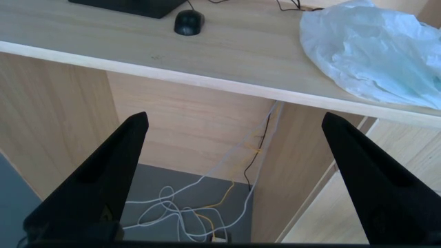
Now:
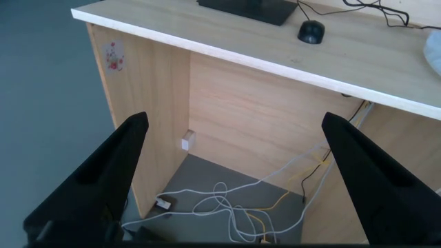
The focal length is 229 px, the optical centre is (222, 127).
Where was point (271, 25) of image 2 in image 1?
[150, 18]
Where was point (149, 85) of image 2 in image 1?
[46, 97]
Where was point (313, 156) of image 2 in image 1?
[248, 145]
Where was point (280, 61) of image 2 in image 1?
[135, 59]
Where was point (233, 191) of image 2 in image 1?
[179, 193]
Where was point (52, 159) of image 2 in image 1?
out of view
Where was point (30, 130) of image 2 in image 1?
out of view
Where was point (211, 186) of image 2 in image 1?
[156, 192]
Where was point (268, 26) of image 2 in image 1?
[145, 20]
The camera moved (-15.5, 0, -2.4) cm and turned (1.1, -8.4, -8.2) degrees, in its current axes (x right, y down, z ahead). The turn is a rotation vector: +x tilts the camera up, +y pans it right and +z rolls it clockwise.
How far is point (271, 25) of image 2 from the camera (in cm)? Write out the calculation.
Match in image 1: (150, 18)
Lens distortion: small
Without the rotation = (150, 18) rotated by (-1.1, 8.4, 8.2) degrees = (201, 20)
Parallax in x = 201 - 271 = -70 px
Pixels from centre = 201 - 222 = -21 px
Depth = (focal length * move right - pixels from centre * move ahead) / parallax = (229 * (-15.5) - (-21) * (-2.4)) / (-70) = (-3549.5 - 50.4) / (-70) = -3599.9 / (-70) = 51.4 cm
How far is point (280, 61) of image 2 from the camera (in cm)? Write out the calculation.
Match in image 1: (135, 59)
Lens distortion: small
Without the rotation = (135, 59) rotated by (-1.1, 8.4, 8.2) degrees = (182, 58)
Parallax in x = 182 - 280 = -98 px
Pixels from centre = 182 - 222 = -40 px
Depth = (focal length * move right - pixels from centre * move ahead) / parallax = (229 * (-15.5) - (-40) * (-2.4)) / (-98) = (-3549.5 - 96) / (-98) = -3645.5 / (-98) = 37.2 cm
